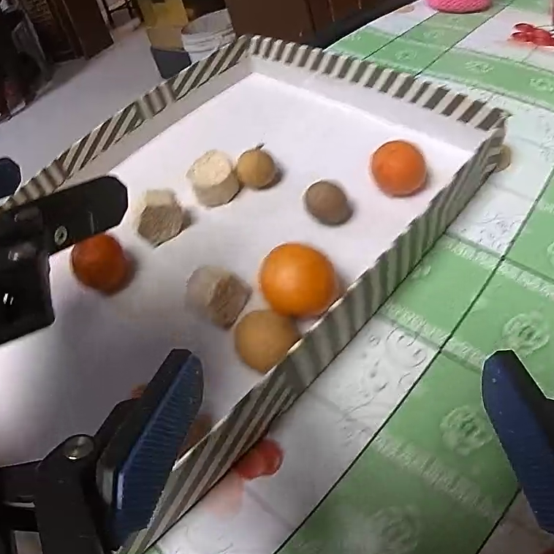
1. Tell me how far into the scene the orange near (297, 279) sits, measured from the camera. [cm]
18.2 centimetres
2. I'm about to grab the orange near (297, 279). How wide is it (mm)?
32 millimetres
